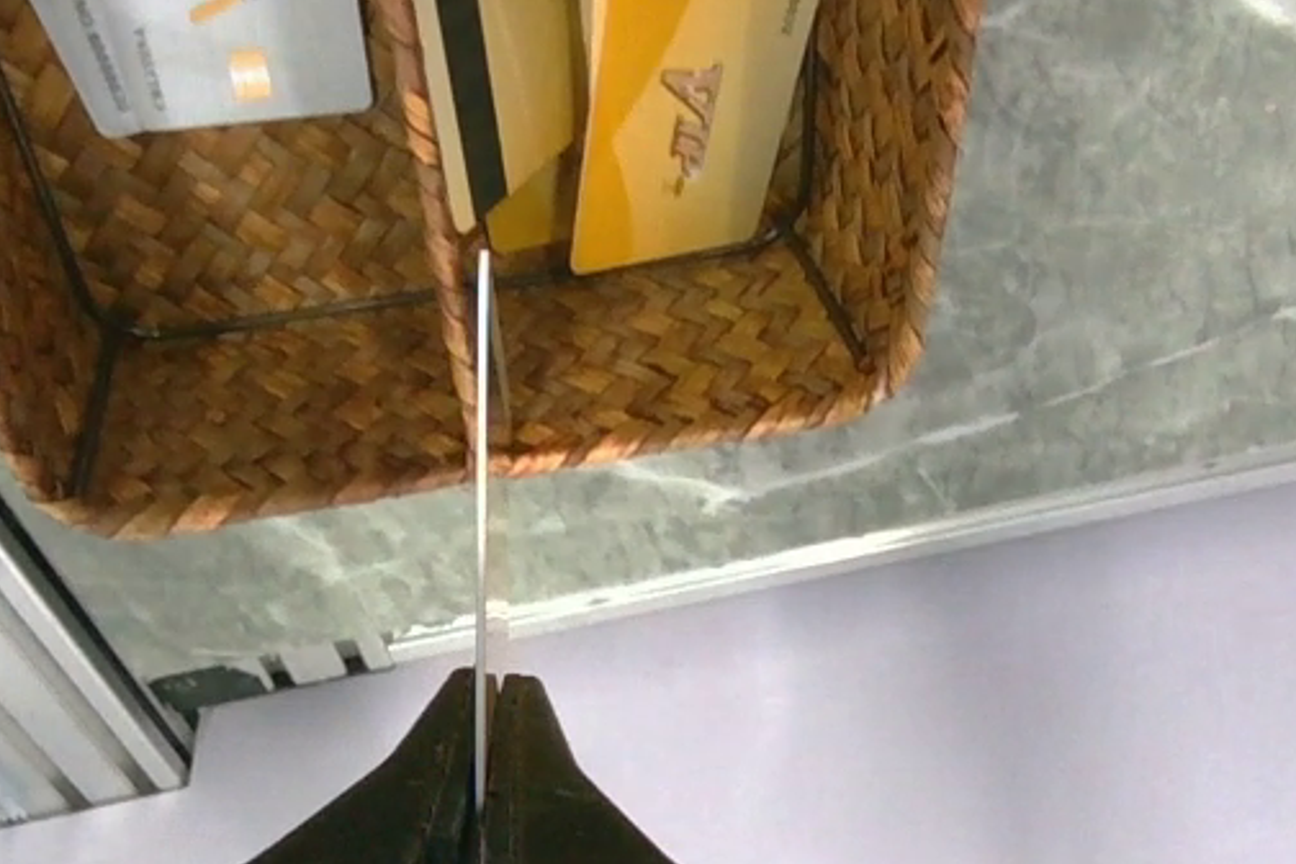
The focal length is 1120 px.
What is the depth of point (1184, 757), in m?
0.367
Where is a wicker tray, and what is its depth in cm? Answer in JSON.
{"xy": [191, 289], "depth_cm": 28.8}
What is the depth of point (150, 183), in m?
0.268
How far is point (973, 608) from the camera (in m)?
0.423
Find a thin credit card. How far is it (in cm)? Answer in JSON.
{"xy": [207, 32], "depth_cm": 24.2}
